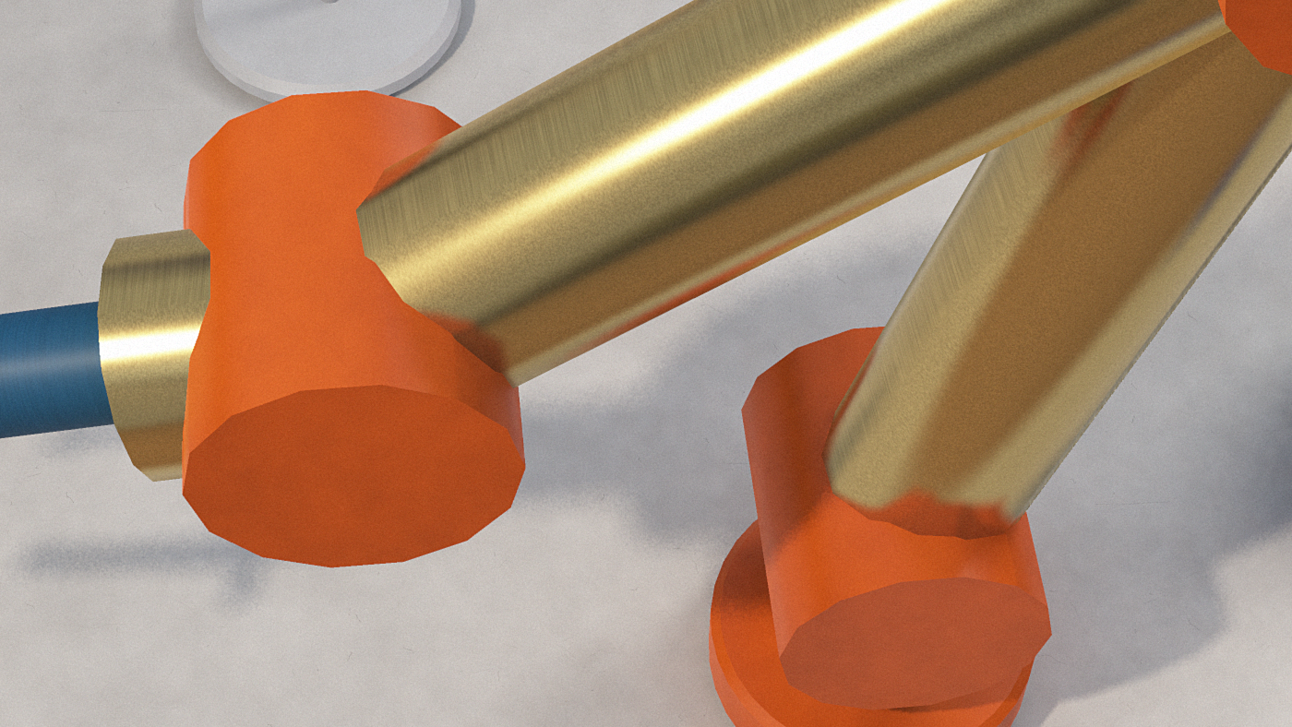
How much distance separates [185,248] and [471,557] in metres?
0.350

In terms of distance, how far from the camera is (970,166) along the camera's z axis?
122.8cm

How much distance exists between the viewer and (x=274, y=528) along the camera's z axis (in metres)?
0.779

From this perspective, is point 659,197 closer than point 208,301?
Yes

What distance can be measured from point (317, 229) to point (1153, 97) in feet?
0.846

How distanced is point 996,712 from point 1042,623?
91 millimetres

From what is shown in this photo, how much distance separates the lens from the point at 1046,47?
2.225 ft

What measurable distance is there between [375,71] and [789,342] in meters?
0.259

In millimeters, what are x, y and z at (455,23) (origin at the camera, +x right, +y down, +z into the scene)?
(-99, -177, 1264)

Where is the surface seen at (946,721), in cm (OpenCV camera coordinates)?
(12.5, 15.0, 101.2)

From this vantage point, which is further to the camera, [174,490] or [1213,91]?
[174,490]

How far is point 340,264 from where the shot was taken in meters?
0.744

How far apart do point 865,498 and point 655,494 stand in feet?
0.710

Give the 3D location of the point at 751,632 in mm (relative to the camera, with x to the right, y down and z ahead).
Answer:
(45, 115, 1035)

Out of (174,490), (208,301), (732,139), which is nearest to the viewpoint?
(732,139)

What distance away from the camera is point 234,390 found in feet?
2.390

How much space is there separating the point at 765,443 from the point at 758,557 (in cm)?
10.2

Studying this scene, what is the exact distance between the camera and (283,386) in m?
0.721

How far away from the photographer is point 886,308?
3.860 feet

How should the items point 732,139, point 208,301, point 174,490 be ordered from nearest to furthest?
point 732,139 < point 208,301 < point 174,490

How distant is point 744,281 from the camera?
3.887ft

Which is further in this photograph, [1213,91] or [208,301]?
[208,301]

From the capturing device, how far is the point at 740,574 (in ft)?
3.449
